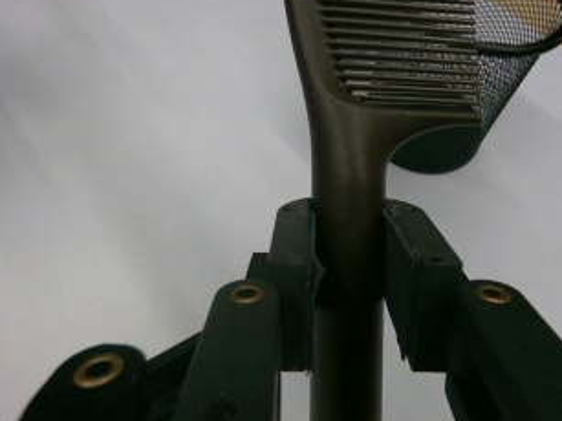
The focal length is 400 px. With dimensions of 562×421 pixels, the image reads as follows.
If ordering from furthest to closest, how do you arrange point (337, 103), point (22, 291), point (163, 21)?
1. point (163, 21)
2. point (22, 291)
3. point (337, 103)

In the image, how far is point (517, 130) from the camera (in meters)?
0.267

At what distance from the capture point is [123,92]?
0.916 ft

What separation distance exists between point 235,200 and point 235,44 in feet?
0.454

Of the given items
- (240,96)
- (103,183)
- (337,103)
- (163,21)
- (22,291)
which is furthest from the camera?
(163,21)

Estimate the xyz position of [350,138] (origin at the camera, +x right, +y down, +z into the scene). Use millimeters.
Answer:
(15, -15, 81)

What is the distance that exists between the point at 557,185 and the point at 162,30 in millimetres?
305

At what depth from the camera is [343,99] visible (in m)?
0.082

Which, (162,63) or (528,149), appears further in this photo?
(162,63)

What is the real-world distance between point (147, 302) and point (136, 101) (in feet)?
0.462

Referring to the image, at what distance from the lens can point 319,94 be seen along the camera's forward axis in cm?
8.3

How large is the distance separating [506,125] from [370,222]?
0.243 metres

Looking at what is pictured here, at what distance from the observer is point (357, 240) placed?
0.082 metres

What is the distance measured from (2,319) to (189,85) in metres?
0.176

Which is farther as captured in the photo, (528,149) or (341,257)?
(528,149)

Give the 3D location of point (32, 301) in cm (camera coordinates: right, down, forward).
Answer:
(-12.3, 4.5, 20.8)

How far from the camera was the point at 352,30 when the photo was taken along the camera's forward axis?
0.082 meters

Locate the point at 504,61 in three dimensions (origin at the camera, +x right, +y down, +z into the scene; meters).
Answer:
(0.102, -0.069, 0.173)

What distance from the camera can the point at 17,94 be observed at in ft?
0.909

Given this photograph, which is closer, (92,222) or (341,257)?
(341,257)

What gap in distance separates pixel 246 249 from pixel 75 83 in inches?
6.83

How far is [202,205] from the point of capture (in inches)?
9.28

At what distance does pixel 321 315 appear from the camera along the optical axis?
3.36 inches
